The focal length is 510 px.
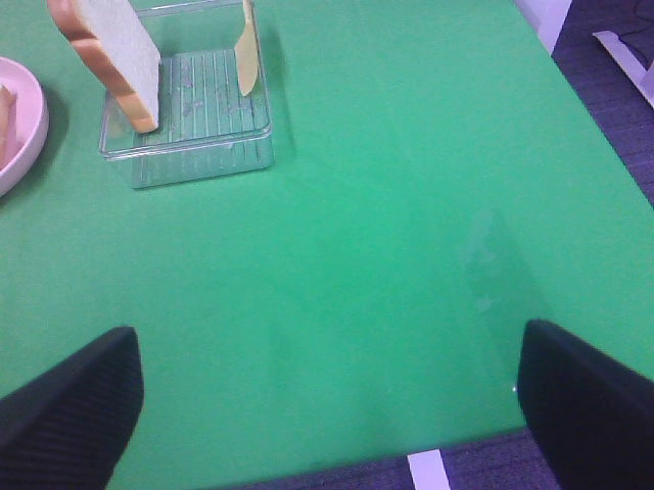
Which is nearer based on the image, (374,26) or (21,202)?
(21,202)

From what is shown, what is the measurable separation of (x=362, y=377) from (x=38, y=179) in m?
0.320

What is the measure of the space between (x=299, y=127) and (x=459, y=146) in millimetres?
140

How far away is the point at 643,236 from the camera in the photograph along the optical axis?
37.5cm

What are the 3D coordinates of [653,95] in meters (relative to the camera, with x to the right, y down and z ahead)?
(0.957, -0.387, 1.515)

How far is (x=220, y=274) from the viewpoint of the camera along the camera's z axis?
1.231ft

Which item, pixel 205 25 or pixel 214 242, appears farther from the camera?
pixel 205 25

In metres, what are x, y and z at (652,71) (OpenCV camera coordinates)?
(0.945, -0.452, 1.499)

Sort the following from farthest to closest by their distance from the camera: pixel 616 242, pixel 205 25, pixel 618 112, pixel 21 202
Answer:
pixel 618 112
pixel 205 25
pixel 21 202
pixel 616 242

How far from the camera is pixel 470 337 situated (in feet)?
1.107

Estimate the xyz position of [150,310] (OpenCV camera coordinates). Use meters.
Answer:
(-0.124, 0.059, 0.361)

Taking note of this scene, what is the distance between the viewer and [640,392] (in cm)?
8.6

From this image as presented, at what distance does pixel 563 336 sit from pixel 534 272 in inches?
10.75

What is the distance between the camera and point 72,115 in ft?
1.578

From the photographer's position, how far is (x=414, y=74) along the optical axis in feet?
1.612

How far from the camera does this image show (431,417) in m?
0.310

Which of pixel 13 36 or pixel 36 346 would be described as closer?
pixel 36 346

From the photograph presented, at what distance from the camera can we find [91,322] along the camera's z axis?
358mm

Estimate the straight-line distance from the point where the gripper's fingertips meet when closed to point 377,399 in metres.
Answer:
0.214

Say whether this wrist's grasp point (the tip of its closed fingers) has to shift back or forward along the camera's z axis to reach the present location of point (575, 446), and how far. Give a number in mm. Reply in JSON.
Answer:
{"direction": "back", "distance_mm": 21}

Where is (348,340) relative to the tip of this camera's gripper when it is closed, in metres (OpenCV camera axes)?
(0.014, 0.044, 0.220)

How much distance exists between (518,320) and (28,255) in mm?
361

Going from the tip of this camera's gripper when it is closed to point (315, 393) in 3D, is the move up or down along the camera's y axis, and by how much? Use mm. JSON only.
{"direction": "down", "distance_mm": 73}

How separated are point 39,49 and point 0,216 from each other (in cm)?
22.3

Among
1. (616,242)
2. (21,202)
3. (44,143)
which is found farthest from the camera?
(44,143)

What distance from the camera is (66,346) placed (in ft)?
1.145

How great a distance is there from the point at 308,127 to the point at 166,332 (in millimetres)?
215
